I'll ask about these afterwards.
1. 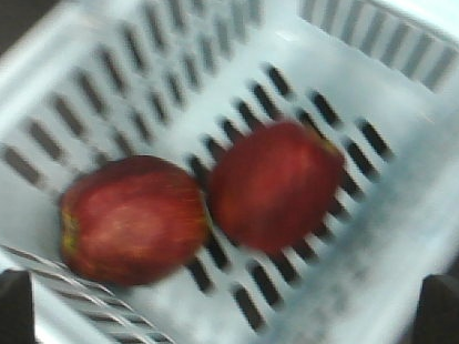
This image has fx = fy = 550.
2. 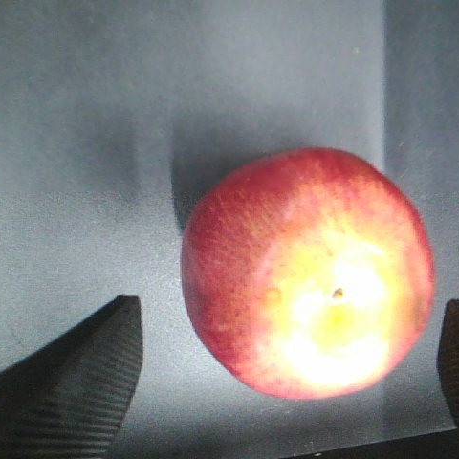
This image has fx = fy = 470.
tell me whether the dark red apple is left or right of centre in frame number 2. right
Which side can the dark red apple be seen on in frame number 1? left
